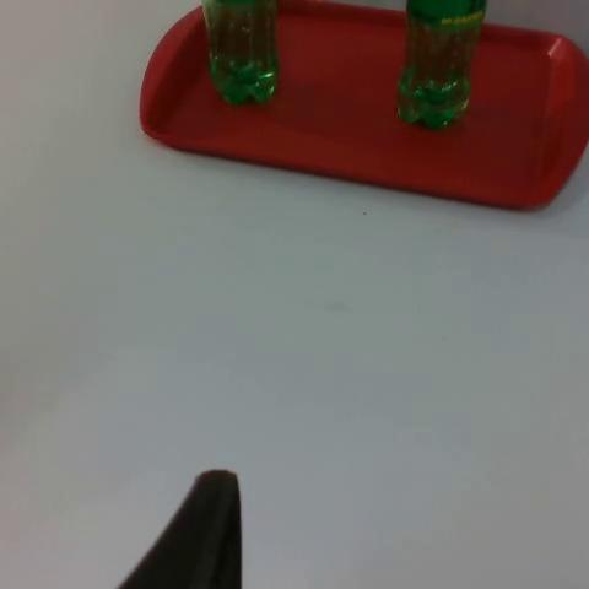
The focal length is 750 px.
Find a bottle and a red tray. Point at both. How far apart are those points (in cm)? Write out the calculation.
Bottle: at (435, 91), depth ≈ 62.8 cm
Red tray: at (330, 123), depth ≈ 65.9 cm
Difference across the image ≈ 8.6 cm
Depth difference = 65.9 - 62.8 = 3.1 cm
Distance = √(difference across the image² + depth difference²) = √(8.6² + 3.1²) = 9.1 cm
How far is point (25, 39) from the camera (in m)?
0.77
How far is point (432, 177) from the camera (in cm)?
60.7
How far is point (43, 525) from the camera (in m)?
0.42
